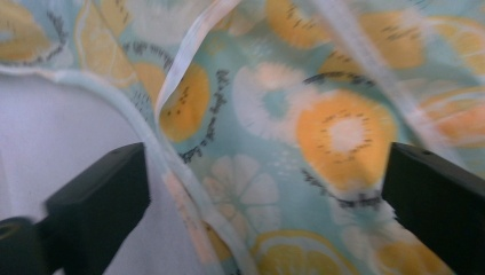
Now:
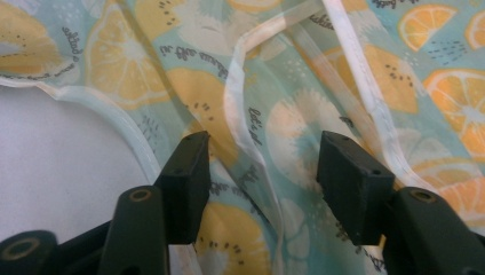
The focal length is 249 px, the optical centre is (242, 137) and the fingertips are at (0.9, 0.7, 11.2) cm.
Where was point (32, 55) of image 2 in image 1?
[22, 41]
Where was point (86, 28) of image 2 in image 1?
[70, 12]
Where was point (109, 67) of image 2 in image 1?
[100, 52]
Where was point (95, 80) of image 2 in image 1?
[90, 65]
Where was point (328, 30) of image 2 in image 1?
out of view
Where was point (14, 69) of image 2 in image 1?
[8, 56]
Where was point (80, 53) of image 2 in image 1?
[67, 36]
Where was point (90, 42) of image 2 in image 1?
[79, 28]
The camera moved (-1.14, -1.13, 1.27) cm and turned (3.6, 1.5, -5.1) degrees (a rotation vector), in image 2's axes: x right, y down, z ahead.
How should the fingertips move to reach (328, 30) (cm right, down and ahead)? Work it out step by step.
Same point in image 1: out of view, so can't triangulate
Depth by eye ~ 10.7 cm
Right of the camera = (x - centre x) * depth / focal length = (328 - 242) * 10.7 / 249 = 3.7 cm
Down from the camera = (y - centre y) * depth / focal length = (30 - 137) * 10.7 / 249 = -4.6 cm
From the fingertips = (right, down, depth) - fingertips = (3.7, -4.6, 10.7) - (0.9, 0.7, 11.2) = (2.8, -5.3, -0.5) cm
Would closing now pinch that exact spot? no
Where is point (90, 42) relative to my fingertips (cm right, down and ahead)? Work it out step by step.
Same point in image 1: (79, 28)
Lens distortion: small
Without the rotation = (79, 28) rotated by (-3.6, -1.5, 5.1) degrees = (84, 30)
Parallax in y = 30 - 42 = -12 px
Pixels from centre = 30 - 137 = -107 px
Depth = (focal length * move down - pixels from centre * move ahead) / parallax = (249 * (-1.13) - (-107) * 1.27) / (-12) = (-281.37 - (-135.89)) / (-12) = -145.48 / (-12) = 12.1 cm
Right of the camera = (x - centre x) * depth / focal length = (90 - 242) * 12.1 / 249 = -7.4 cm
Down from the camera = (y - centre y) * depth / focal length = (42 - 137) * 12.1 / 249 = -4.6 cm
From the fingertips = (right, down, depth) - fingertips = (-7.4, -4.6, 12.1) - (0.9, 0.7, 11.2) = (-8.3, -5.3, 0.9) cm
Would closing now pinch that exact spot? no
